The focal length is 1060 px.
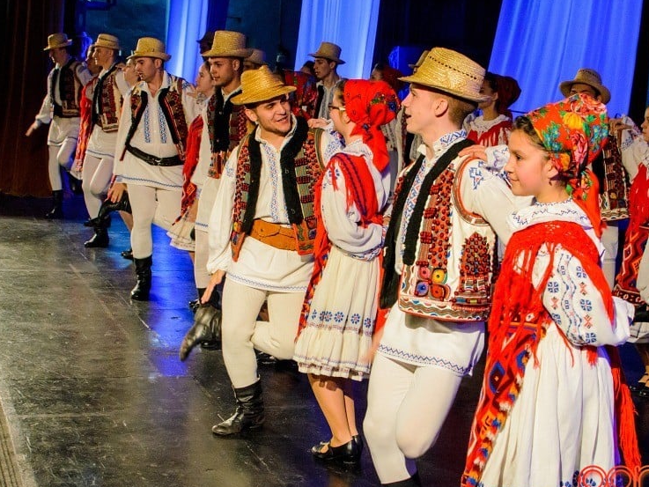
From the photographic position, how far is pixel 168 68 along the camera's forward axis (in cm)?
1300

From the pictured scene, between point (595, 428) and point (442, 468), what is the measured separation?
1382 millimetres

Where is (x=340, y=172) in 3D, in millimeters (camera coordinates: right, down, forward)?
(51, -231, 3448)

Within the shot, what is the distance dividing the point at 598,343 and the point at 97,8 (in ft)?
39.7

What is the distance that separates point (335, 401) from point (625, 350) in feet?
9.23

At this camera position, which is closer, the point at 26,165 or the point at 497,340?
the point at 497,340

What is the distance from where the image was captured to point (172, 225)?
657 centimetres

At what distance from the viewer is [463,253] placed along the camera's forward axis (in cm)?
284

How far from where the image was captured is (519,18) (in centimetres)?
847

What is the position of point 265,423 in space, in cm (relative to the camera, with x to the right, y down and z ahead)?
(-24, 72, 425)

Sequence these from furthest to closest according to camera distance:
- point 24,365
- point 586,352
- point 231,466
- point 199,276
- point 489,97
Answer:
point 199,276 > point 24,365 > point 231,466 > point 489,97 > point 586,352

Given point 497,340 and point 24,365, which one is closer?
point 497,340

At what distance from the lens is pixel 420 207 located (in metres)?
2.91

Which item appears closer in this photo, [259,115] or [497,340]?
[497,340]

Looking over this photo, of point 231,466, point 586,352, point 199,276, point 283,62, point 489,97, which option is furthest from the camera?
point 283,62

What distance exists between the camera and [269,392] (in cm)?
471

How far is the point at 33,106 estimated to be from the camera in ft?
38.8

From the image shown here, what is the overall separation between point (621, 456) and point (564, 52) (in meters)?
5.88

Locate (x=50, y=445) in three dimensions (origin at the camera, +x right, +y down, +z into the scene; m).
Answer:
(-1.00, 0.73, 3.85)

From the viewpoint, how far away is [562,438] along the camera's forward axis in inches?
96.4

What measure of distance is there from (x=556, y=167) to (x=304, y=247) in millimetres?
1536

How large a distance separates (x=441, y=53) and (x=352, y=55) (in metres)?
7.28

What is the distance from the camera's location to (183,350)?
12.6 ft
